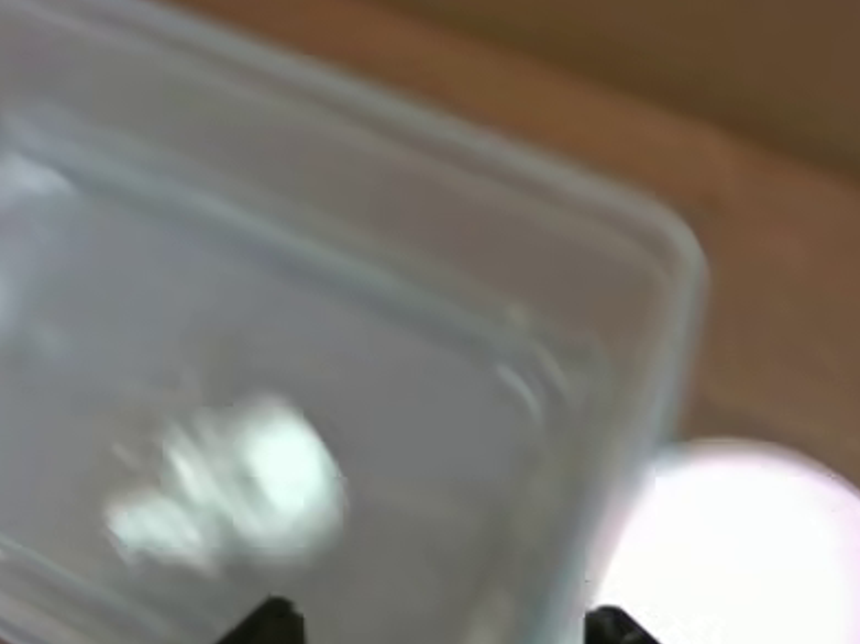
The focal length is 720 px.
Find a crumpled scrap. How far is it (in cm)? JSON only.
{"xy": [225, 484], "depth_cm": 27.3}
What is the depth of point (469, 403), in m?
0.296
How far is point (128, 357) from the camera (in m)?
0.293
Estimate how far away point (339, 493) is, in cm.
27.6
